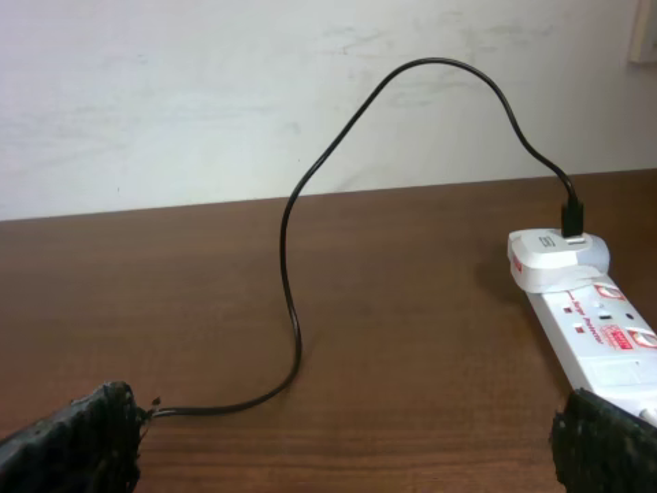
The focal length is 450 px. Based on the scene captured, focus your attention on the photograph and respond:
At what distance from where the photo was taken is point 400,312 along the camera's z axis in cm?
38.3

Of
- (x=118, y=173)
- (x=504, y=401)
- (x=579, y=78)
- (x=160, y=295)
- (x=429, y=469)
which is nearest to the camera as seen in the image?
(x=429, y=469)

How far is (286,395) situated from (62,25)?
0.521 meters

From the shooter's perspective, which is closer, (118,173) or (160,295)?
(160,295)

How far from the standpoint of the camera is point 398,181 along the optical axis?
0.614m

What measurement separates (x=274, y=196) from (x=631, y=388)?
1.591ft

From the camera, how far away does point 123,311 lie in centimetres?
43.6

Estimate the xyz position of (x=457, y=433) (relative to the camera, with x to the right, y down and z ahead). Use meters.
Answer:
(0.081, 0.117, 0.274)

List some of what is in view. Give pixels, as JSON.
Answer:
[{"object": "cable", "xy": [284, 260]}]

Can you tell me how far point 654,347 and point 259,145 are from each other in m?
0.487

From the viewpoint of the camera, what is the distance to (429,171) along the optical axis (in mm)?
605

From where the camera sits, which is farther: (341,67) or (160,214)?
(160,214)

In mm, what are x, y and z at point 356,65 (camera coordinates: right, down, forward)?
(35, -223, 543)

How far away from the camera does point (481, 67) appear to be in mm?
535

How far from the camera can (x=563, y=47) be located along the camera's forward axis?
516 millimetres

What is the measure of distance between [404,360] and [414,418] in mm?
53

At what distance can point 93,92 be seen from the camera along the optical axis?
1.903ft

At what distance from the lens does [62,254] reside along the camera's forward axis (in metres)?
0.562
